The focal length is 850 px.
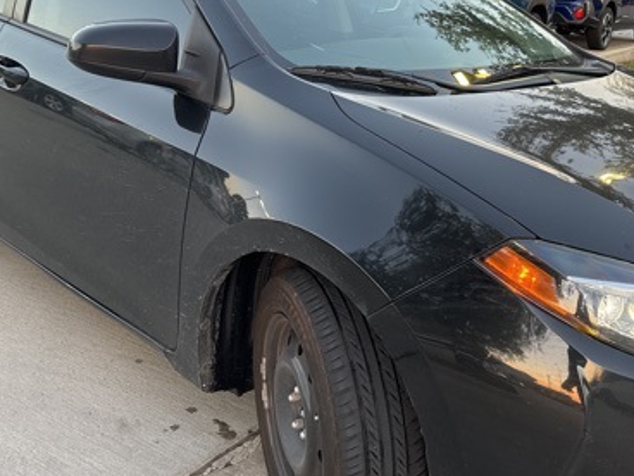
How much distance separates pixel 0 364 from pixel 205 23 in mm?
1569

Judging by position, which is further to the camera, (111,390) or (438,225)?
(111,390)

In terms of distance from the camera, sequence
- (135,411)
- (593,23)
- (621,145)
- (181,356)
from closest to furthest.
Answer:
(621,145), (181,356), (135,411), (593,23)

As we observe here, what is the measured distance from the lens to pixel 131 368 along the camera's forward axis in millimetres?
3221

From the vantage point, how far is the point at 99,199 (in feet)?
8.82

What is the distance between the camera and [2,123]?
3126mm

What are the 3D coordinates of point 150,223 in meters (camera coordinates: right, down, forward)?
(-0.47, -0.04, 2.50)

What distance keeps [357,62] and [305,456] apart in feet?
3.64

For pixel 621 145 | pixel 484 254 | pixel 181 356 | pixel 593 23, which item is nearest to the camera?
pixel 484 254

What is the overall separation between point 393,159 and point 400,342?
1.33ft

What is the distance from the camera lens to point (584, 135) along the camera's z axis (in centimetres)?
213

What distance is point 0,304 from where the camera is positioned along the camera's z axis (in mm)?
3683

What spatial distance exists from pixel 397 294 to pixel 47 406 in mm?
1649

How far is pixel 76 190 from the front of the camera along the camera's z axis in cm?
278

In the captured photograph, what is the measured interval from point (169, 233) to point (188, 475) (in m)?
0.75

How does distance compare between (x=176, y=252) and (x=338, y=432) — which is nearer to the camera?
(x=338, y=432)

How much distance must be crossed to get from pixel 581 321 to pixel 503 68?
1.32 m

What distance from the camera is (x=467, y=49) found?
2.80 metres

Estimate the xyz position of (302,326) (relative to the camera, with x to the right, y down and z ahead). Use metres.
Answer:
(-0.03, 0.21, 2.04)

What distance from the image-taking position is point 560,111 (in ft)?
7.53

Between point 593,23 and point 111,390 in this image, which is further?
point 593,23

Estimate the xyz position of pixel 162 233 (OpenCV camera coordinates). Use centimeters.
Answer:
(-43, -1, 246)

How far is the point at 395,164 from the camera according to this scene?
1874 millimetres
